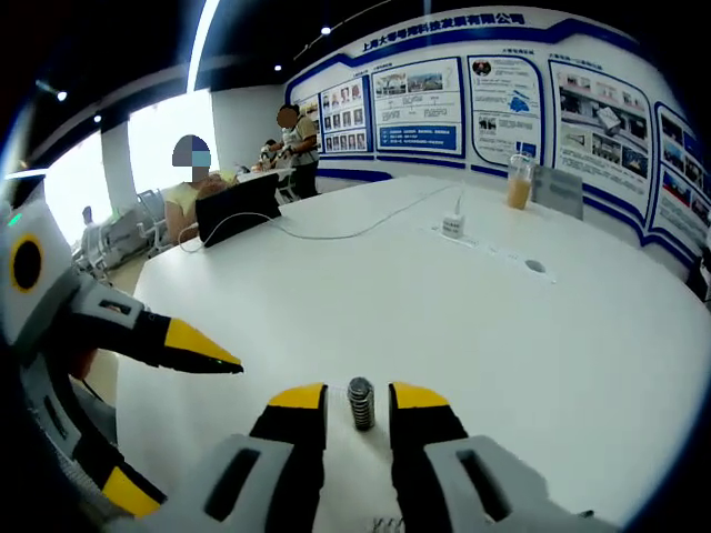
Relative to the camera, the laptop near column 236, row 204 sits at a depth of 493 millimeters.
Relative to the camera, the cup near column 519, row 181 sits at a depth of 547 millimeters.
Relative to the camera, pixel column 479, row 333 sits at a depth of 212 millimeters.
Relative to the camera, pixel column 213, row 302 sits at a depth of 284 millimeters.
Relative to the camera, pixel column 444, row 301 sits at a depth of 261 millimeters.
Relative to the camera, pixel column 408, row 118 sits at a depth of 2076 millimeters.
